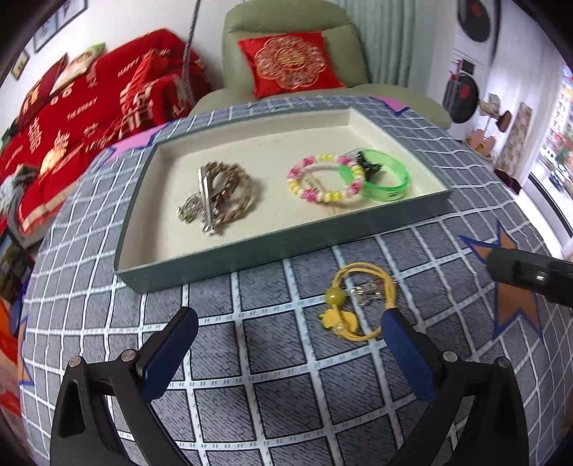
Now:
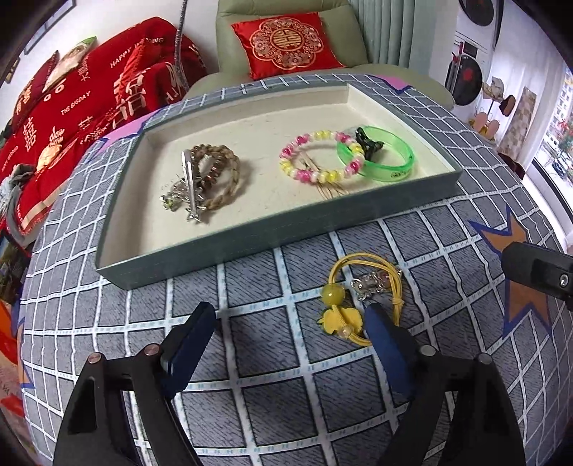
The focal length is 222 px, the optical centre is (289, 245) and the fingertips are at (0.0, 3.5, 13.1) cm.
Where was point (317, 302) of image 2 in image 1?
[322, 307]
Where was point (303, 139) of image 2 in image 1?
[309, 161]
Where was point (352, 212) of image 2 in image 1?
[353, 229]
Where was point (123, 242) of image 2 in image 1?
[140, 248]
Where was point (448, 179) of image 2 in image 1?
[441, 198]
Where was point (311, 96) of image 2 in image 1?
[314, 119]
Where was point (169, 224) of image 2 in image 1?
[184, 234]
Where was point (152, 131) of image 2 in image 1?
[165, 145]
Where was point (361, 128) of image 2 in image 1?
[361, 152]
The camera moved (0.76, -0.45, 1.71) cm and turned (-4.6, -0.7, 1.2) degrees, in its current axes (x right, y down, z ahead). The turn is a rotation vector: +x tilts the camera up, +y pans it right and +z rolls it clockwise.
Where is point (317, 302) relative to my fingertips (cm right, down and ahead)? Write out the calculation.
In image 1: (322, 307)
Lens distortion: small
With the camera's turn undone = (322, 307) rotated by (4.6, 0.7, -1.2) degrees = (325, 288)
Parallax in y = 288 - 302 = -14 px
Pixels from centre = 288 - 245 = 43 px
Depth = (focal length · move down - pixels from centre · move ahead) / parallax = (222 · (-0.45) - 43 · 1.71) / (-14) = (-99.9 - 73.53) / (-14) = -173.43 / (-14) = 12.4 cm
Right of the camera = (x - centre x) · depth / focal length = (317 - 289) · 12.4 / 222 = 1.6 cm
Down from the camera = (y - centre y) · depth / focal length = (302 - 245) · 12.4 / 222 = 3.2 cm
From the fingertips = (right, down, depth) - fingertips = (1.6, 3.2, 12.4) - (0.0, 3.5, 13.1) = (1.6, -0.3, -0.7) cm
Between the fingers? yes
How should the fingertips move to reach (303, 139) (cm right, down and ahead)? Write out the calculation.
In image 1: (309, 161)
Lens distortion: small
With the camera's turn undone = (309, 161) rotated by (4.6, 0.7, -1.2) degrees = (310, 139)
Parallax in x = 310 - 303 = 7 px, too small to triangulate
Depth by eye ≈ 18.5 cm
Right of the camera ≈ 1.3 cm
Down from the camera ≈ -9.6 cm
From the fingertips = (right, down, depth) - fingertips = (1.3, -9.6, 18.5) - (0.0, 3.5, 13.1) = (1.3, -13.1, 5.4) cm
Between the fingers? no
